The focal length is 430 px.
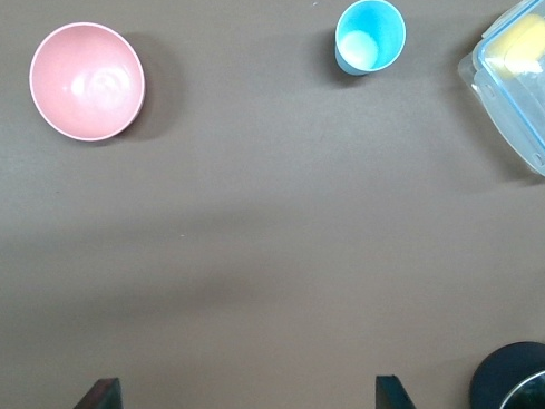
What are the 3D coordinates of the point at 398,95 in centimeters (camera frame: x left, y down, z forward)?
(-16.4, -14.2, 56.4)

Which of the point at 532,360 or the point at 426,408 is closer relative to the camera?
the point at 532,360

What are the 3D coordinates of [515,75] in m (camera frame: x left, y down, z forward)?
(-0.297, -0.158, 0.526)

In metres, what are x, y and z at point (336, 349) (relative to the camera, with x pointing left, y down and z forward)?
(-0.090, 0.205, 0.598)

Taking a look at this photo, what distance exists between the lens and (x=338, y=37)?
0.516 metres

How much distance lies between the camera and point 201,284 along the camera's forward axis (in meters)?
0.593

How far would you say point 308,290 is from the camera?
0.591m

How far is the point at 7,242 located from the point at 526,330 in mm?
735

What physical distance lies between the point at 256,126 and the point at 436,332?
1.242 feet

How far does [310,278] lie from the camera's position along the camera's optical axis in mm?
589

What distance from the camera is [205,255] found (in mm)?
589

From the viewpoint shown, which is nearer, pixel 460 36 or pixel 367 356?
pixel 460 36

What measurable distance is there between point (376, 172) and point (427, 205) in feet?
0.274

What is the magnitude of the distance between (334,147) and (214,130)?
16.0 centimetres

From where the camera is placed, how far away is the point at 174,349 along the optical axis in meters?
0.602

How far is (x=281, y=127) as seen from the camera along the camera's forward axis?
1.875 ft

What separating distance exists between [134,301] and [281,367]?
8.93 inches

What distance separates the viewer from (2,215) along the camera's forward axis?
0.590 m

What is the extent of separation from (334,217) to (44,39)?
44.3 cm

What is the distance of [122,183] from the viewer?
1.913 ft
